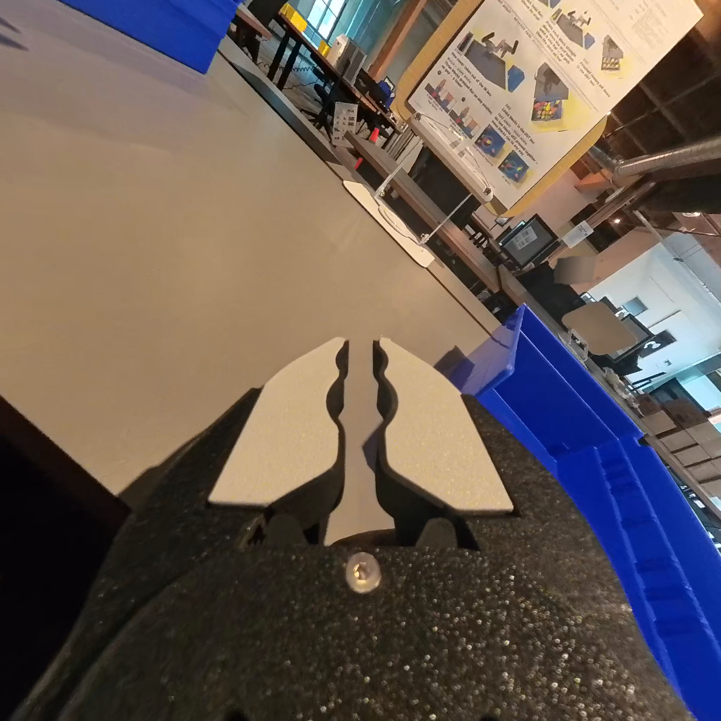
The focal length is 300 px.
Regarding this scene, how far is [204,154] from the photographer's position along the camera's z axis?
303 mm

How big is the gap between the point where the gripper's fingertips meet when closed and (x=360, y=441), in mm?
90

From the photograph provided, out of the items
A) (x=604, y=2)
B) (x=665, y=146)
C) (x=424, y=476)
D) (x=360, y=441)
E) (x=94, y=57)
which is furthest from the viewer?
(x=665, y=146)

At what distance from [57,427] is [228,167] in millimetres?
311

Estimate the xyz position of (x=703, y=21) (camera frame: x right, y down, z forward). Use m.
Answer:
(3.133, -3.092, 2.760)

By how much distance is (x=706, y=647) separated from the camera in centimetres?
18.0

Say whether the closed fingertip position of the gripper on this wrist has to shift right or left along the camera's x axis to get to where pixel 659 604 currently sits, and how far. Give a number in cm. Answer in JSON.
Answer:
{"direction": "right", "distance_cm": 20.9}

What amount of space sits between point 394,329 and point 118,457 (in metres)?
0.27

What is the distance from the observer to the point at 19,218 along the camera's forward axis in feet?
0.48

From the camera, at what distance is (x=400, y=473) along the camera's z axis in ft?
0.23

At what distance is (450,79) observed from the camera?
0.55m

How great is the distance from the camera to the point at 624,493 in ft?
1.00

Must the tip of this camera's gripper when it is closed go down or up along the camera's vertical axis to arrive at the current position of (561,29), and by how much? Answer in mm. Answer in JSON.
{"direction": "up", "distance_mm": 552}

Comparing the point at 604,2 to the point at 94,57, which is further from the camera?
the point at 604,2

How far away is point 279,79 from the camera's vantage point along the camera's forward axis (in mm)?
3977

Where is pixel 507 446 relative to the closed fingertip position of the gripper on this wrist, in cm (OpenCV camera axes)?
(3.7, 3.2, -6.7)

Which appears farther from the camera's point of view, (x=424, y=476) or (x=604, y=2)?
(x=604, y=2)

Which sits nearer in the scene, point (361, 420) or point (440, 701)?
point (440, 701)

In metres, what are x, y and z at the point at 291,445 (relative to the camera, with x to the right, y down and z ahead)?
(-0.017, 0.021, 0.075)

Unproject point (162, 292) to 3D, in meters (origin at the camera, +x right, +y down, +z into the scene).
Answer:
(-0.114, -0.039, 0.174)

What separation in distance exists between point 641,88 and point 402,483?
20.234 ft

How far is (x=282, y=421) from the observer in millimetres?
81

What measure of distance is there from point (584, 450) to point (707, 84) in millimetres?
5434

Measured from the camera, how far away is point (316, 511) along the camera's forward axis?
0.241 ft

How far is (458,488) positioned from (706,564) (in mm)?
300

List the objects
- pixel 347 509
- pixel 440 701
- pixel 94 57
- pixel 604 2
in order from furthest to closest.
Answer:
pixel 604 2 > pixel 94 57 > pixel 347 509 > pixel 440 701

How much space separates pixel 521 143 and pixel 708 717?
718mm
